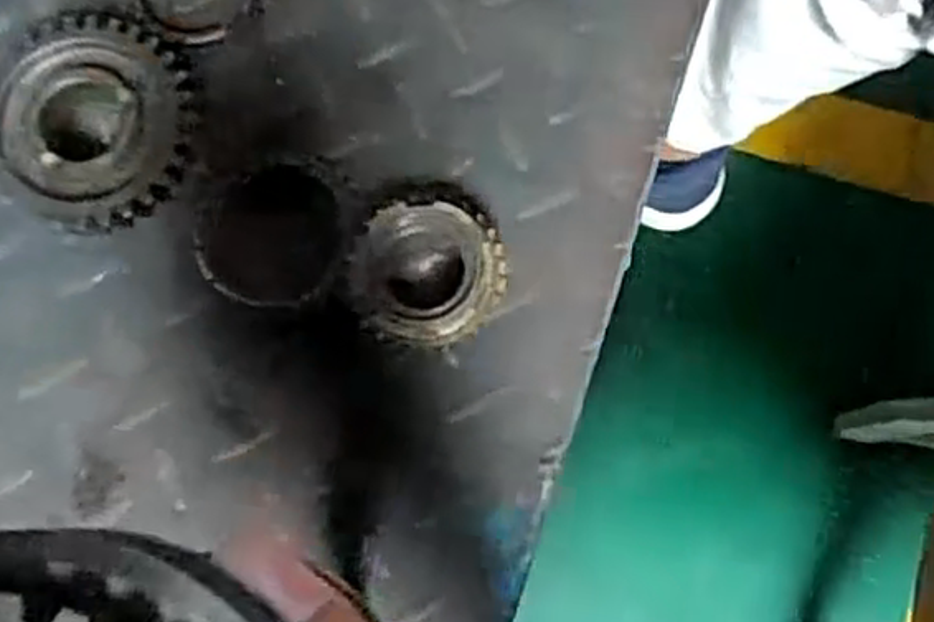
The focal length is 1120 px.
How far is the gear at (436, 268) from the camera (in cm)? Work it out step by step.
Edge pixels: (346, 271), (507, 271)
Physical size ≈ 5.8 cm
Apparent size = 507 - 346 = 161 px
Depth = focal length × physical size / apparent size = 1120 × 5.8 / 161 = 40.3 cm
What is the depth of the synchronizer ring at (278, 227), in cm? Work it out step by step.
Edge pixels: (270, 161), (270, 311)
Physical size ≈ 5.6 cm
Apparent size = 311 - 161 = 150 px
Depth = focal length × physical size / apparent size = 1120 × 5.6 / 150 = 41.8 cm
